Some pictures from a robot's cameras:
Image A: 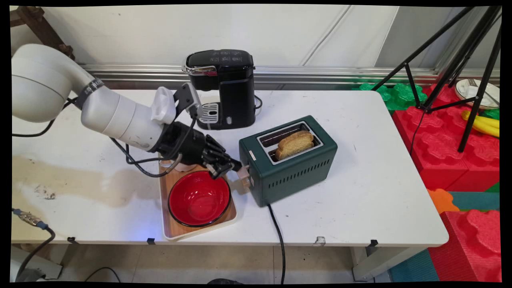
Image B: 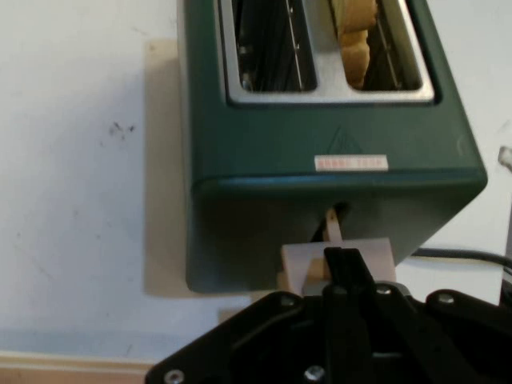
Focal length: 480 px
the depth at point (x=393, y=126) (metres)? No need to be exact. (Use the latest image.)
Approximately 0.20 metres.
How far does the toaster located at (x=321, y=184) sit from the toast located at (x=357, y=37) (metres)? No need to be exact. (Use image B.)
Approximately 0.07 metres.
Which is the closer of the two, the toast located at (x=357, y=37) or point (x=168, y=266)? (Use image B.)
The toast located at (x=357, y=37).
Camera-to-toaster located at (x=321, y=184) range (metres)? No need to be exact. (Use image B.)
Approximately 0.19 metres.
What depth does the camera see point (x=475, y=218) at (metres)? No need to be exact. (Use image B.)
Approximately 0.37 metres.
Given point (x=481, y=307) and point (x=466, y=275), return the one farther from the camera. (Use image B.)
Point (x=466, y=275).
